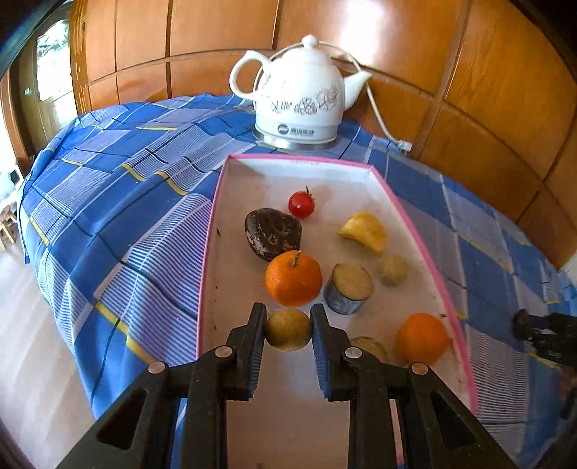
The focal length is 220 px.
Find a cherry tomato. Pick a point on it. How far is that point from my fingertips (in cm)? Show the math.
Where the fingertips would meet: pixel (286, 309), depth: about 13.1 cm
Cherry tomato: pixel (301, 202), depth: about 20.4 cm
Forward = object depth - fingertip depth = 20.4 - 13.1 = 7.3 cm
Right of the fingertips: about 1.4 cm
Down from the fingertips: about -8.1 cm
Straight-line distance = sqrt(forward^2 + right^2 + down^2) = sqrt(7.3^2 + 1.4^2 + (-8.1)^2) = 11.0 cm
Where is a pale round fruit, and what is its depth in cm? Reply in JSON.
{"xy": [395, 269], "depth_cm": 16.8}
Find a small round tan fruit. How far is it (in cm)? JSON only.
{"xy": [287, 328], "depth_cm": 10.0}
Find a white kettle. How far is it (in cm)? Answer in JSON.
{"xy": [301, 96], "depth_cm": 25.8}
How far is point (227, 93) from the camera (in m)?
0.483
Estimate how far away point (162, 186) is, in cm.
21.6
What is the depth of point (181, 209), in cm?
19.9
